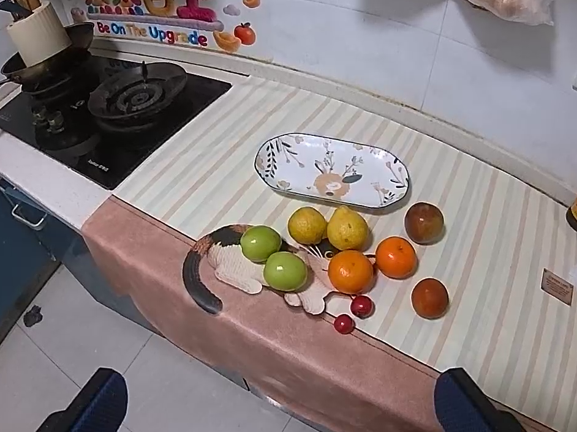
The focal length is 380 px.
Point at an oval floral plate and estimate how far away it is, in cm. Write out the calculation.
Pixel: (312, 166)
Endpoints: (256, 157), (408, 183)
Apparent span = sqrt((408 - 256)^2 + (183 - 157)^2) = 154 px
Actual span ≈ 27.5 cm
Depth = focal length * actual span / apparent span = 380 * 27.5 / 154 = 67.9 cm
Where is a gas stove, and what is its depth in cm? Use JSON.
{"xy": [49, 117], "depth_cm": 75.6}
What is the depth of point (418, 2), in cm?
51.8
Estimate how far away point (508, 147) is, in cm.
64.1
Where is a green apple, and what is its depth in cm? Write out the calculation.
Pixel: (284, 271)
Endpoints: (264, 271), (307, 271)
Apparent span = 307 - 264 = 43 px
Actual span ≈ 5.9 cm
Depth = focal length * actual span / apparent span = 380 * 5.9 / 43 = 52.1 cm
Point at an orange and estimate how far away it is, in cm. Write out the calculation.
Pixel: (349, 268)
Endpoints: (328, 272), (373, 272)
Apparent span = 373 - 328 = 45 px
Actual span ≈ 6.3 cm
Depth = focal length * actual span / apparent span = 380 * 6.3 / 45 = 53.2 cm
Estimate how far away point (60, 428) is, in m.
0.077
